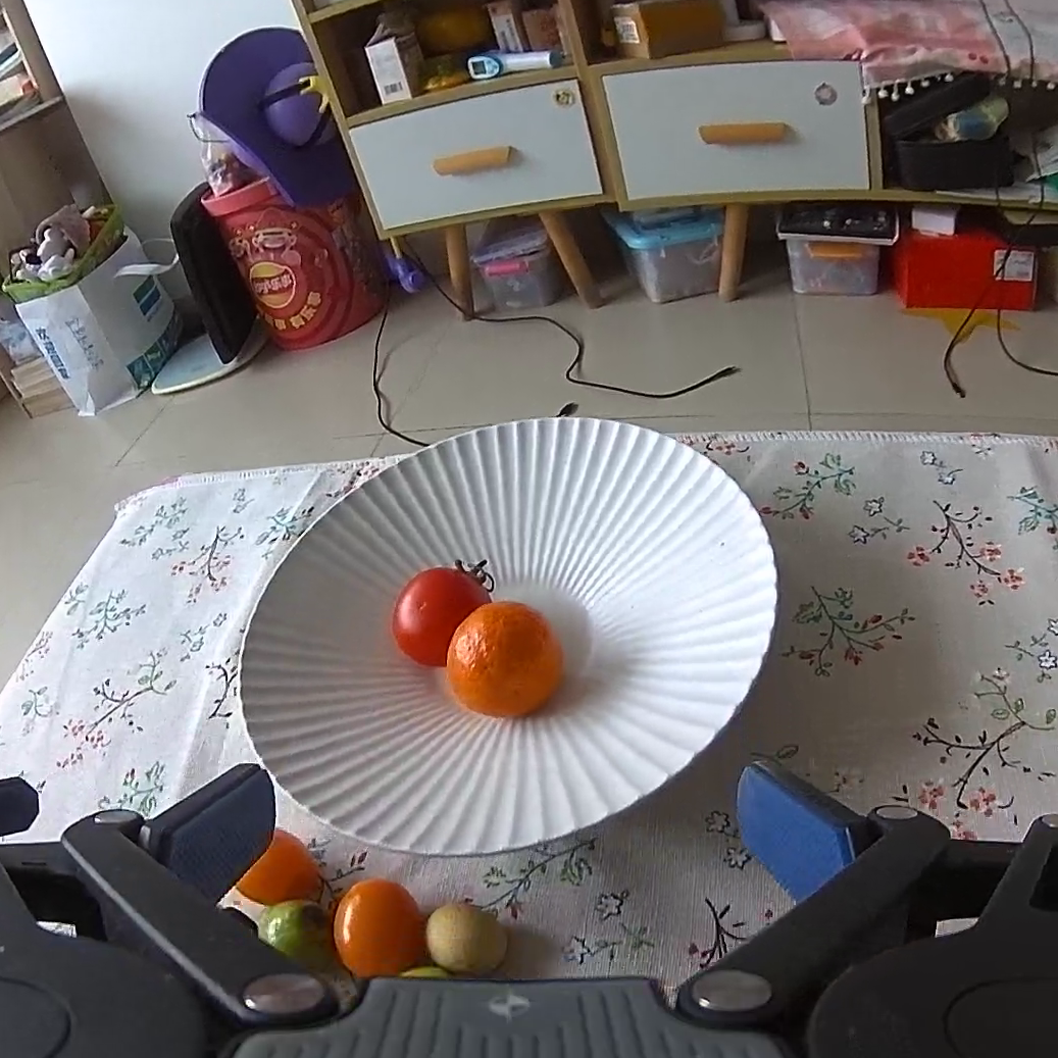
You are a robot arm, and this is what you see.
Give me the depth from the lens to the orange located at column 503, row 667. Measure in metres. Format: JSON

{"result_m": 0.261}

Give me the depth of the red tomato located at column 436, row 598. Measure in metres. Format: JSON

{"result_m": 0.293}

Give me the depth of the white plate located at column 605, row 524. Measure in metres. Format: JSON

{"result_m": 0.317}

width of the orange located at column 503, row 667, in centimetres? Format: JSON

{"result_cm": 4.1}

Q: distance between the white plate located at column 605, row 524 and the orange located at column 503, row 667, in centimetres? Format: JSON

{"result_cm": 8.9}

